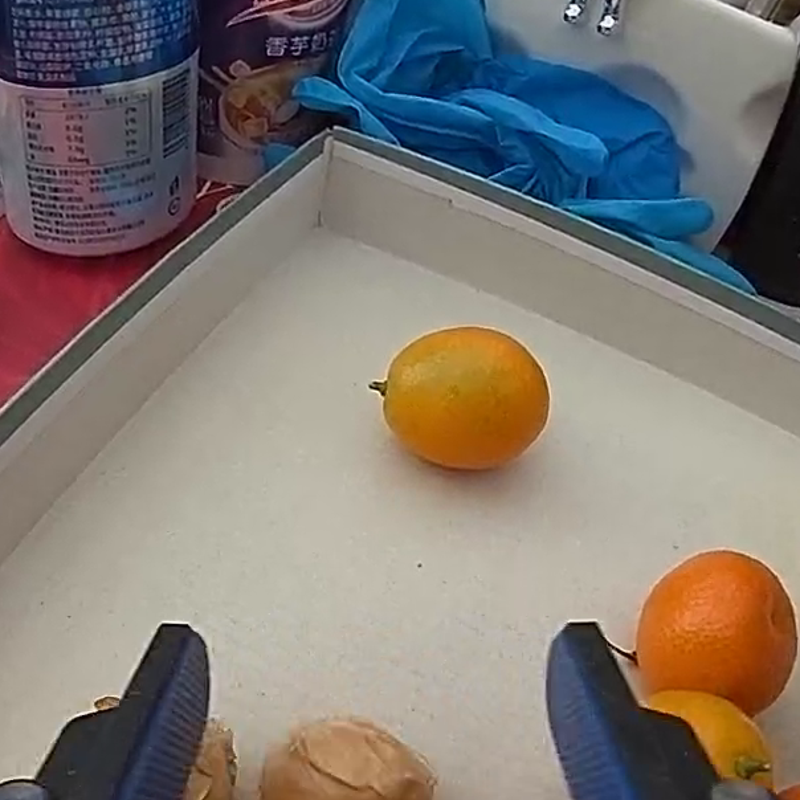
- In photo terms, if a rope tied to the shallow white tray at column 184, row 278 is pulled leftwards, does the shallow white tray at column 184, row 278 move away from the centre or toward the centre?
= away from the centre
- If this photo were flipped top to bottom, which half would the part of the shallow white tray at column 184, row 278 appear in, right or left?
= left
